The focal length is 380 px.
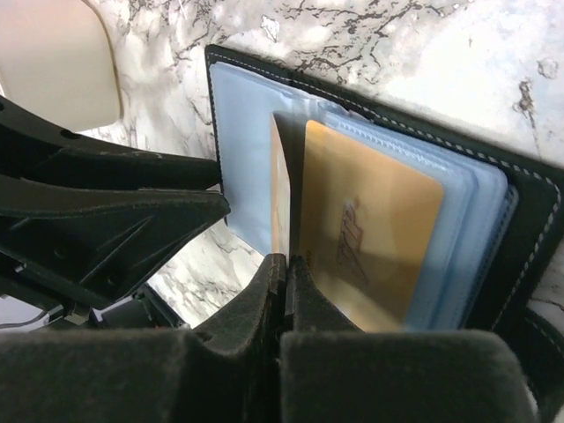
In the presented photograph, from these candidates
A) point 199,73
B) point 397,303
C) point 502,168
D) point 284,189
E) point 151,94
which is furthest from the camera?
point 151,94

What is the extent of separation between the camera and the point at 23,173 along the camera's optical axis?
0.19m

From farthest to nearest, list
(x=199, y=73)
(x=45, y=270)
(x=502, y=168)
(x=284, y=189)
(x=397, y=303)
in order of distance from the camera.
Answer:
(x=199, y=73) > (x=45, y=270) > (x=284, y=189) > (x=397, y=303) > (x=502, y=168)

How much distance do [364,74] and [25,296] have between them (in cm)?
18.1

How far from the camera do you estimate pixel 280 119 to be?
0.502 ft

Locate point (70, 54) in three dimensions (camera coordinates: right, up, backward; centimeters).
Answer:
(-15.6, 11.6, -28.9)

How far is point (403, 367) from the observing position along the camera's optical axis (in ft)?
0.10

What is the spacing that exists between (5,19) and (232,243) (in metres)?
0.21

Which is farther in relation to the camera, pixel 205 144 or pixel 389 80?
pixel 205 144

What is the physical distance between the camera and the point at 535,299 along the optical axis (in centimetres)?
9.9

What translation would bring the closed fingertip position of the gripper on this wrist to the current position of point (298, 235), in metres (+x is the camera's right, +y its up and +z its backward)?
(0.004, 0.009, -0.019)

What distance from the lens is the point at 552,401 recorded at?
0.330 feet

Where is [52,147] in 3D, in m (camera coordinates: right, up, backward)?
(-0.111, 0.031, -0.190)

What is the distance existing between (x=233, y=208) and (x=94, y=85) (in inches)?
7.29

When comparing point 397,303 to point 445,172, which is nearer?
point 445,172

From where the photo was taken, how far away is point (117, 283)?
20.3 cm

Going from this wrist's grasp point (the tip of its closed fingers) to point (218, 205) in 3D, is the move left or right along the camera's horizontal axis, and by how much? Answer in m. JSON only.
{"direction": "left", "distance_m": 0.035}

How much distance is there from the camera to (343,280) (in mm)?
156

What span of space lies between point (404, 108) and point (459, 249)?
4.4 cm

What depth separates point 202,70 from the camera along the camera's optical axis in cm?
20.3

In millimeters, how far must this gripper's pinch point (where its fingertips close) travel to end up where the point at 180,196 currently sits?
70

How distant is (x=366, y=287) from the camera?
0.476 ft

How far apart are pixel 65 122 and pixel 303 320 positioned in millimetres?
309

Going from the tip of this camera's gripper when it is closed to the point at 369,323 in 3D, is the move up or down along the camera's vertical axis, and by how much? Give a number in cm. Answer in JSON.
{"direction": "down", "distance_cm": 2.5}

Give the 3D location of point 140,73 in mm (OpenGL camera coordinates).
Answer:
(-101, 98, -278)

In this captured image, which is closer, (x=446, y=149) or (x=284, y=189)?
(x=446, y=149)

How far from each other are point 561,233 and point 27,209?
183mm
